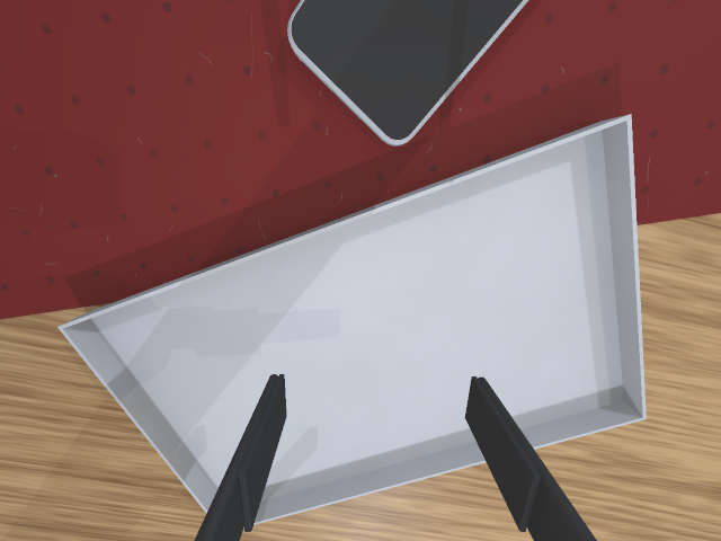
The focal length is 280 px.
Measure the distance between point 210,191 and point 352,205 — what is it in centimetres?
7.8

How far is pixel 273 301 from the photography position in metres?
0.169

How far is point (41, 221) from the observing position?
15.5 centimetres

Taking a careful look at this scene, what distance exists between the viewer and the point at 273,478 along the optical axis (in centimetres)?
21.5

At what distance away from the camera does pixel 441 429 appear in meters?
0.202

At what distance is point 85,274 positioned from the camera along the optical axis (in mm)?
165

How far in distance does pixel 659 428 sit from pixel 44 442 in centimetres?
46.4

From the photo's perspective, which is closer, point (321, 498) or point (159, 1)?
point (159, 1)

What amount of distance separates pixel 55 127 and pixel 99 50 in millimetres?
46

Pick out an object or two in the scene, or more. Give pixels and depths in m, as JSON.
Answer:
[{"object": "tray", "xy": [397, 329], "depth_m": 0.176}]

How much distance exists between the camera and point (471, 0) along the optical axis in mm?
121

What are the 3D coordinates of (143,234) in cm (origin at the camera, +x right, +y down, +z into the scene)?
(-12.4, -2.0, 15.8)

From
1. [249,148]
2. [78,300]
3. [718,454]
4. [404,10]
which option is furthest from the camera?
[718,454]

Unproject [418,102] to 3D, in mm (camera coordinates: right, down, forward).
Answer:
(28, -81, 132)

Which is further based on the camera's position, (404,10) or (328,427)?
(328,427)

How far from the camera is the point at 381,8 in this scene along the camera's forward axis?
4.76 inches

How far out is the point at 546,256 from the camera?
16.3cm

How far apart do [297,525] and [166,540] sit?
0.118 meters
